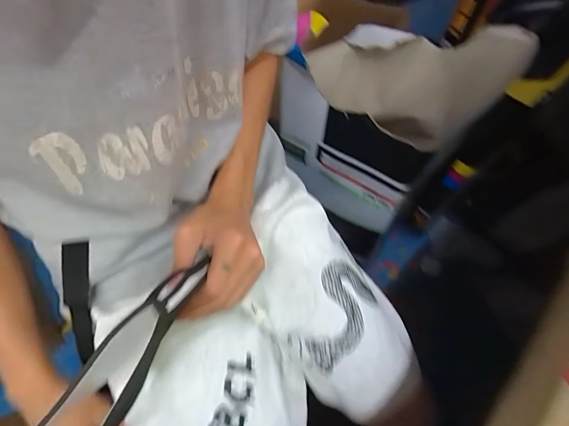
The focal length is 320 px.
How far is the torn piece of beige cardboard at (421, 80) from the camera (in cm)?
64.0
